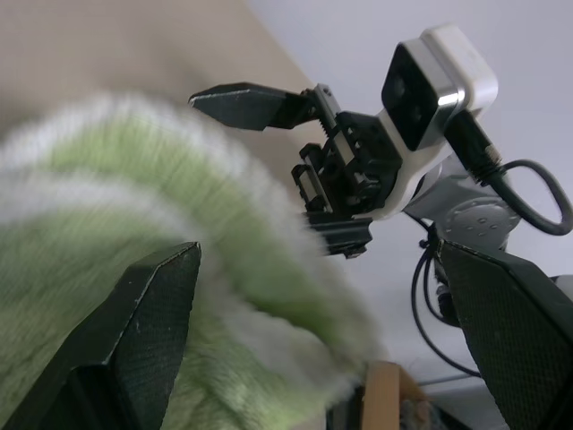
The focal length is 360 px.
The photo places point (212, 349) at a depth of 3.7 inches.
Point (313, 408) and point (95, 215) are 3.1 inches apart.
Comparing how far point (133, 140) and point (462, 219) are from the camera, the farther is point (462, 219).
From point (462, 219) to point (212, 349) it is 8.4 inches.
